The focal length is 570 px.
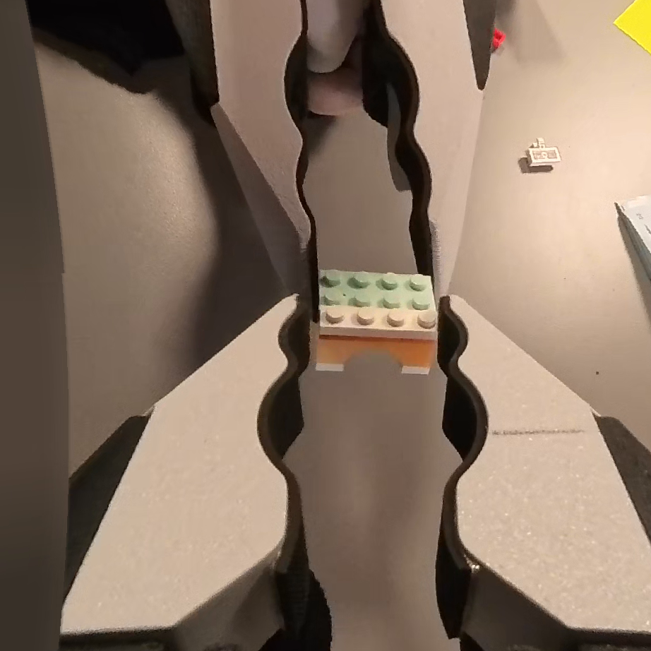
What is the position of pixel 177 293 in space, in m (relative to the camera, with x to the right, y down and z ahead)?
(-0.058, -0.011, 0.231)

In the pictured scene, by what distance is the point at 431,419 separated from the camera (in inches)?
8.86

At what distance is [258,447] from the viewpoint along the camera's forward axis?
89 millimetres

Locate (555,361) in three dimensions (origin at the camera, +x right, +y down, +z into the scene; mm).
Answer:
(101, 17, 242)

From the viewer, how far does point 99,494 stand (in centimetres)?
8.2

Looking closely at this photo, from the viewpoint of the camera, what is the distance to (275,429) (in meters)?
0.100

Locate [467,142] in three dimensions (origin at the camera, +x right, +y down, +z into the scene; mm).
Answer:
(42, -53, 167)

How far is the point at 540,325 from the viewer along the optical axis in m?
0.248

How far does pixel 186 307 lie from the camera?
0.752 feet

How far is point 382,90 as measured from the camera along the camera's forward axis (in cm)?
18.9

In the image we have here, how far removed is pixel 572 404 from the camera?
9.3cm

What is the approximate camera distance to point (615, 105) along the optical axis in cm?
30.7
